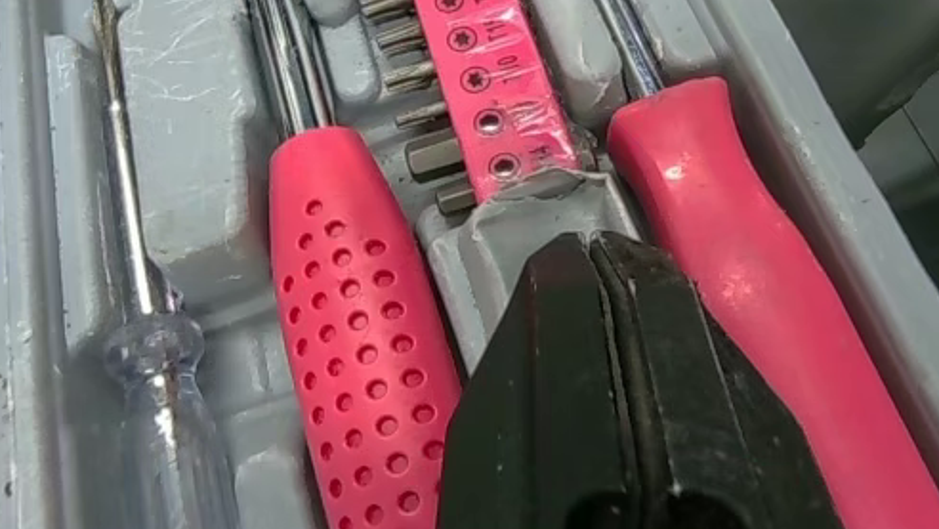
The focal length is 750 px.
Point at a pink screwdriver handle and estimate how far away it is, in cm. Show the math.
Pixel: (375, 375)
Edge pixels: (299, 398), (454, 364)
Size in the image = sqrt((454 - 299)^2 + (398 - 364)^2) = 159 px
Physical size ≈ 2.1 cm
Depth = focal length * physical size / size in the image = 750 * 2.1 / 159 = 9.9 cm
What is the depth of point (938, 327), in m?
0.10
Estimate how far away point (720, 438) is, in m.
0.06
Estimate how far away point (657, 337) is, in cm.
6.9
